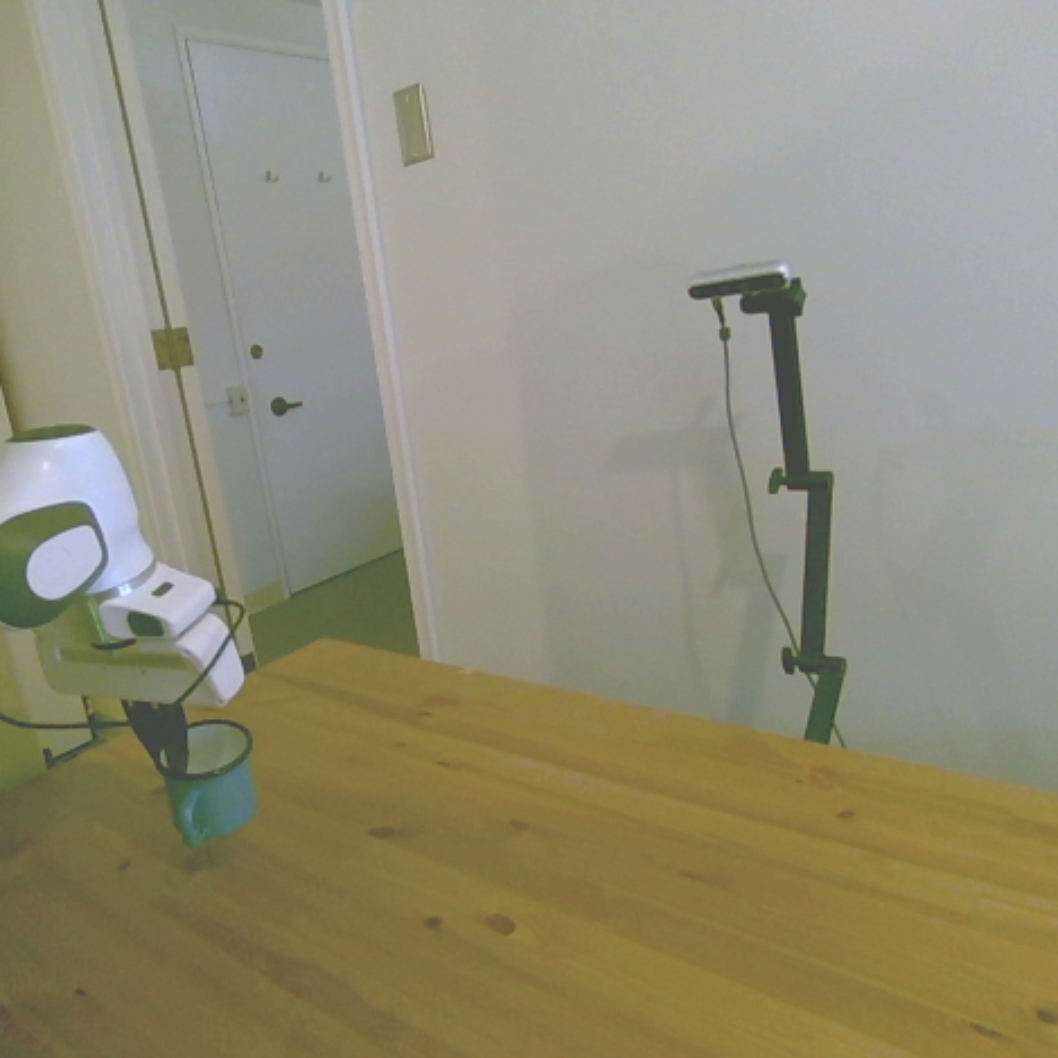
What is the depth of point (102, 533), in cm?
69.8
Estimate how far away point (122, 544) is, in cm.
73.5
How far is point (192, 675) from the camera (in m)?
0.763
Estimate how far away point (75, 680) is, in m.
0.821
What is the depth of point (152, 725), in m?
0.823
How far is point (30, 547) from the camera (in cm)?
63.4
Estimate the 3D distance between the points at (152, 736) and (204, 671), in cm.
13.0
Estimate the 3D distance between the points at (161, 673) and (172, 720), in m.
0.068
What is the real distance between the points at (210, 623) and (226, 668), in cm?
4.1
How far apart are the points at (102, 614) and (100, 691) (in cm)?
11.7
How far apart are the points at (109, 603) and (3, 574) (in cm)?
11.8
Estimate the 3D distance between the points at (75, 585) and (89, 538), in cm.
3.7
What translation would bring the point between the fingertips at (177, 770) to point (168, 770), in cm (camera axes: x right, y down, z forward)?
-0.5, -0.3, -1.0
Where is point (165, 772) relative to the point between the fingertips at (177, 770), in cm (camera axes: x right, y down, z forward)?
-0.8, 0.0, -1.0
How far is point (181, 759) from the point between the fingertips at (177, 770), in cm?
1.9
